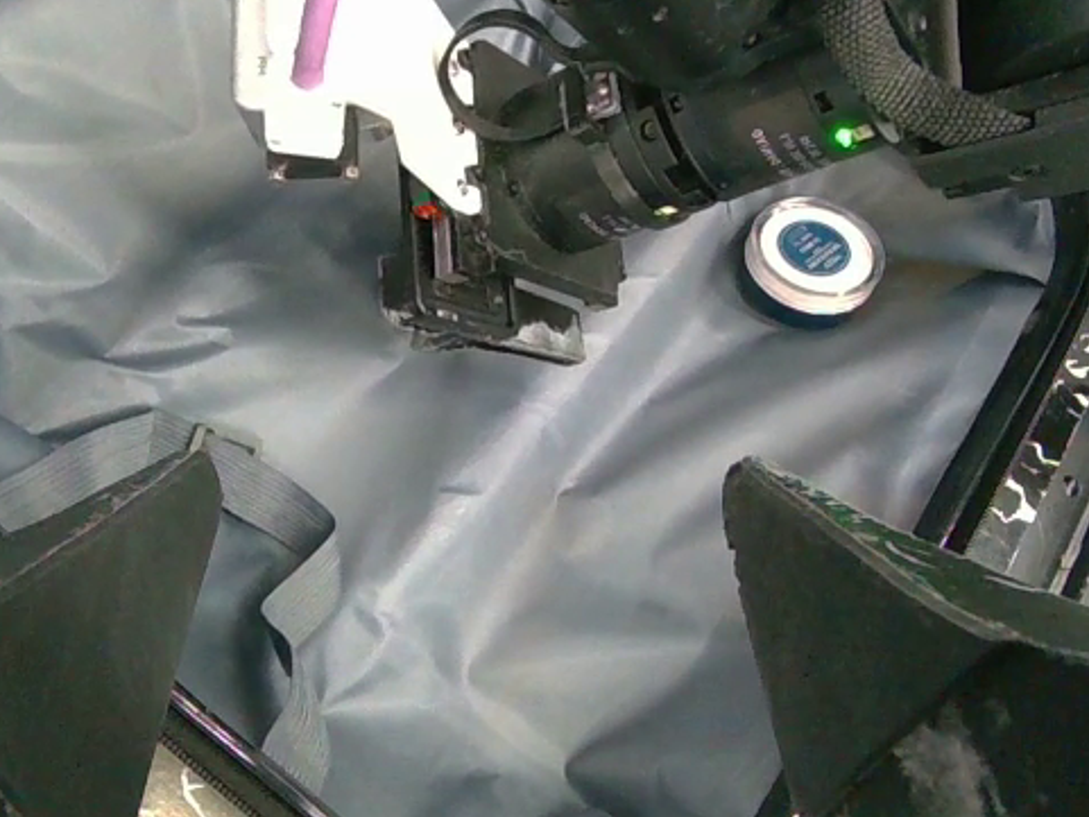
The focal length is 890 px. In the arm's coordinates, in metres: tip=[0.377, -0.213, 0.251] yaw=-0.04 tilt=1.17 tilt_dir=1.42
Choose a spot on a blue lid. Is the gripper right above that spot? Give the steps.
Blue lid: at (811, 259)
Going straight down, the gripper lands at: (329, 555)
Error right in the picture ≈ 0.221 m
Error up in the picture ≈ 0.145 m
Picture right, in the arm's axes = (cos(yaw), sin(yaw)) = (cos(-0.04), sin(-0.04)) = (0.999, -0.040)
Picture up, in the arm's axes = (-sin(yaw), cos(yaw)) = (0.040, 0.999)
Move = error right × picture right + error up × picture up = 0.221 × (0.999, -0.040) + 0.145 × (0.040, 0.999) = (0.227, 0.136) m
Goal = tip + move = (0.377, -0.213) + (0.227, 0.136) = (0.604, -0.077) m
Length of the move = √(0.227² + 0.136²) = 0.265 m
Lined up (within 0.02 m)? 0.265 ≥ 0.02, so no
